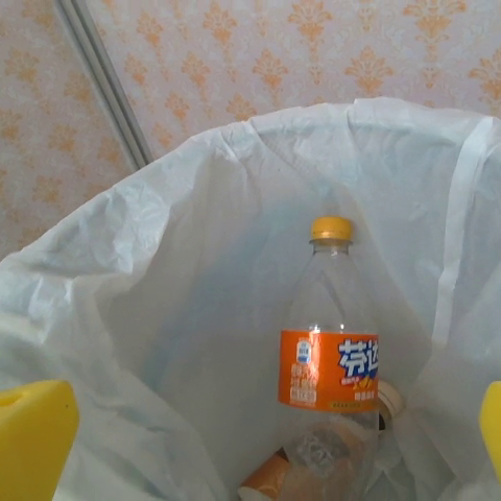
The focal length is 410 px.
Input: If a grasp were aimed at the exact centre of this view, on which side of the gripper would the white bag at (170, 313) be, left or right?
(1) right
(2) left
Output: 2
Input: Should someone behind the camera, looking the same way, grab the orange-labelled bottle at (330, 365) with their right or left hand to avoid reaching across their body?
(1) left
(2) right
Output: 2
Input: Suppose the orange-labelled bottle at (330, 365) gets nudged to the left in the picture; would it end up more centred?
(1) no
(2) yes
Output: 2
